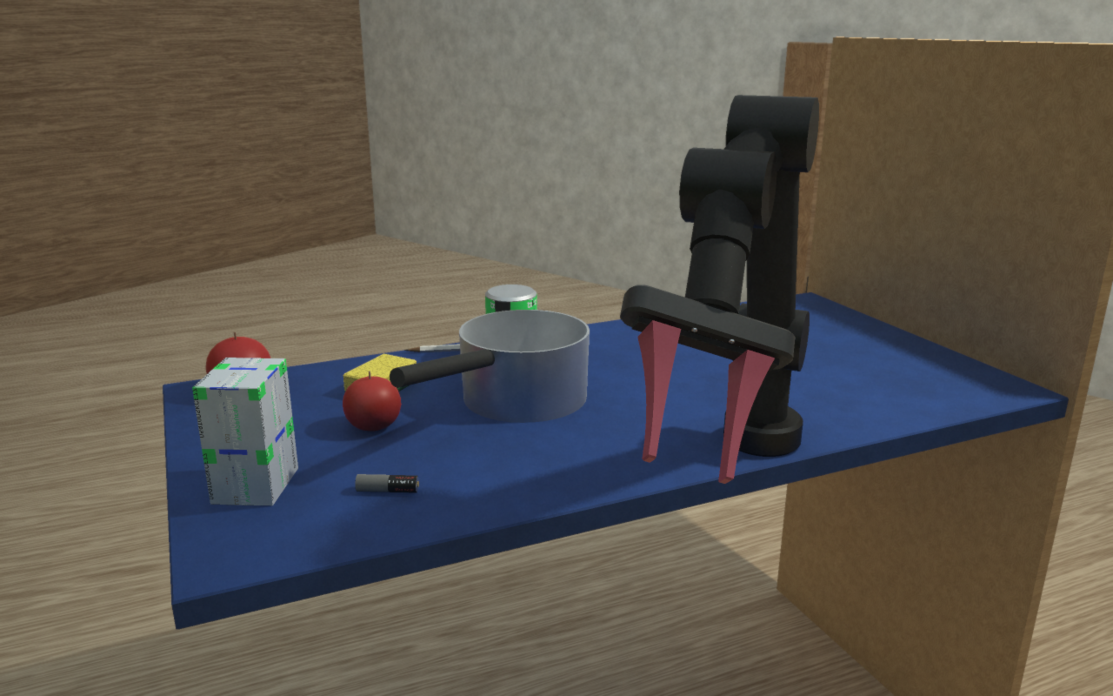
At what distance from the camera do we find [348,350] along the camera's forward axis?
127.65 inches

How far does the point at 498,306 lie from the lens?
1.239 meters

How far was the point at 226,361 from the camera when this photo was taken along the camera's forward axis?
0.941 meters

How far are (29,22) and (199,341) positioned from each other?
1441 millimetres

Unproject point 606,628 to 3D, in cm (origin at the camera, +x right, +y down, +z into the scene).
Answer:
(10.0, 55.8, 176.0)

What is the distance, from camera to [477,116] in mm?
4253

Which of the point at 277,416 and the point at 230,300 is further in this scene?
the point at 230,300

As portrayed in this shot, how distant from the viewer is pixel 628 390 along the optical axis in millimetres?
1207

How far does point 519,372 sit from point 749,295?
0.295 metres

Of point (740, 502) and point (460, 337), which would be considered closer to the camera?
point (460, 337)

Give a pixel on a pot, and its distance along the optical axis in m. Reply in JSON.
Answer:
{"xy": [515, 373], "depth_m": 1.086}

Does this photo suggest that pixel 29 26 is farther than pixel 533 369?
Yes

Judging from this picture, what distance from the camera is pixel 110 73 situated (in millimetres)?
3722

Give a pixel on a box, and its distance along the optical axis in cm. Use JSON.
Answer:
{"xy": [246, 431], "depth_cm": 89.0}

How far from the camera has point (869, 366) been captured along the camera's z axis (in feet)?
4.228

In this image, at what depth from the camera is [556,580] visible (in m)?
1.910

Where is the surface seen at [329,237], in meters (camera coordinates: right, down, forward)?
(-1.225, -0.597, 4.761)

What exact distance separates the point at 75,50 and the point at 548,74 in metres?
1.948

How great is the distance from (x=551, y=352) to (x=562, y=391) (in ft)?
0.188
